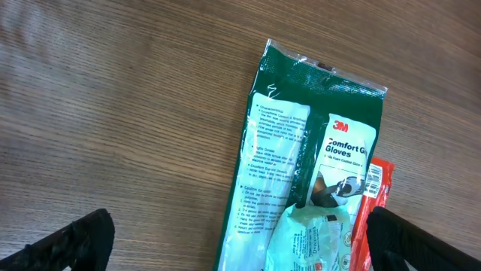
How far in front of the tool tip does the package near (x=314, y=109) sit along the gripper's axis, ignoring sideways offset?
approx. 5.1 inches
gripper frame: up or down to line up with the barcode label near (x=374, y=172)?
down
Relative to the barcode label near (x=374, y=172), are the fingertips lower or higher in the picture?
lower
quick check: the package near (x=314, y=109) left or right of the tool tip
right
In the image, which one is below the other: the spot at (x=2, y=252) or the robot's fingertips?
the spot at (x=2, y=252)
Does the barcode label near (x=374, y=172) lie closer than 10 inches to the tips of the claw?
yes
